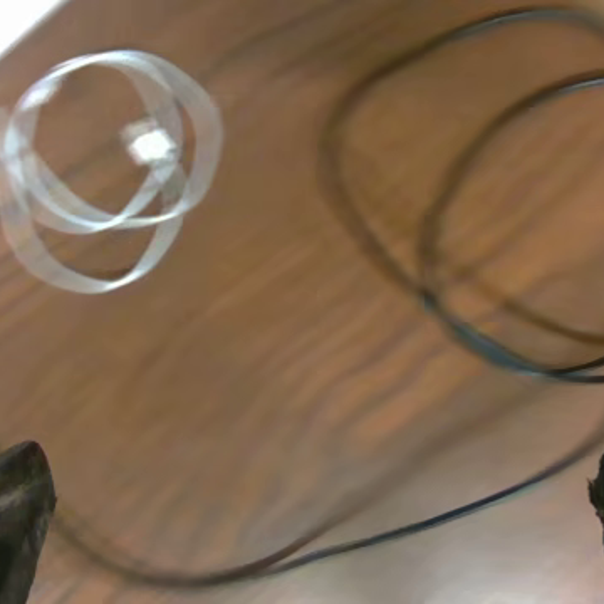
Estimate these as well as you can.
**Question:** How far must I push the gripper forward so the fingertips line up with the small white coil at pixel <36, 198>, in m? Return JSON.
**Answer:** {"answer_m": 0.282}

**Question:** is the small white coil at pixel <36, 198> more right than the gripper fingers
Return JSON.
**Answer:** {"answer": false}

